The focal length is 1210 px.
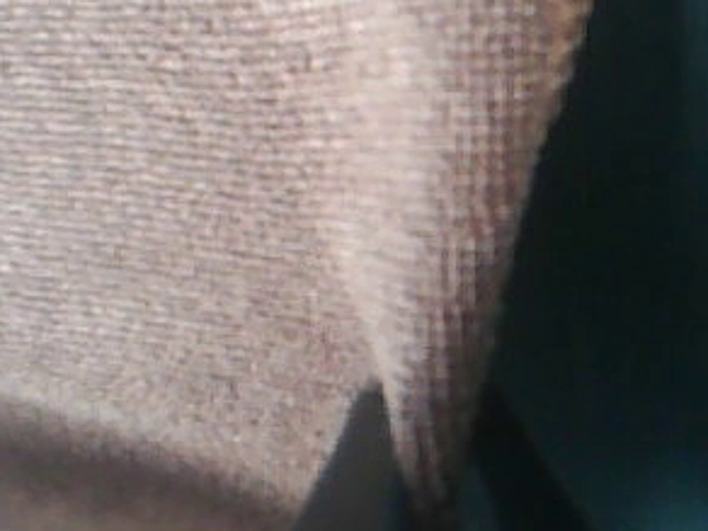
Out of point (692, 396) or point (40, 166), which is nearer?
point (692, 396)

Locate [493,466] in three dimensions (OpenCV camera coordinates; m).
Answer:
(0.011, 0.016, 0.100)

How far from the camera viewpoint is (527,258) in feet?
0.41

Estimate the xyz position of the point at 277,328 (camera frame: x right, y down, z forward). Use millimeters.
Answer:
(-9, 7, 138)

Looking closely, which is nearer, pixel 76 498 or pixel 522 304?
pixel 522 304

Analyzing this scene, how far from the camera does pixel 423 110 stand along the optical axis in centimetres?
11.4

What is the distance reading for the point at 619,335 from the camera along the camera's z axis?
0.406 ft

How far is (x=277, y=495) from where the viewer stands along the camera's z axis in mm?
144

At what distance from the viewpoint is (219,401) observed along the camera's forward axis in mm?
146

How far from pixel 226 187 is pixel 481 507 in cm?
5.5

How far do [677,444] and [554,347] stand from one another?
0.02m

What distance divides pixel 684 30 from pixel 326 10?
0.119ft

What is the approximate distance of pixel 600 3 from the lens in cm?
10.9

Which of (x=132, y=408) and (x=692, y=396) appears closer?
(x=692, y=396)

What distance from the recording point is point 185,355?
0.480 feet

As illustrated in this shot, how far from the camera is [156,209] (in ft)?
0.46

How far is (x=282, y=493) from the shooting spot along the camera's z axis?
0.14 m

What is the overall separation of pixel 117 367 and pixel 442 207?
56 millimetres

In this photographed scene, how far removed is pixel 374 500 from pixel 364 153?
0.130 feet

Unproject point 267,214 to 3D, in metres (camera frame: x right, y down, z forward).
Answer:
(-0.009, -0.006, 0.134)
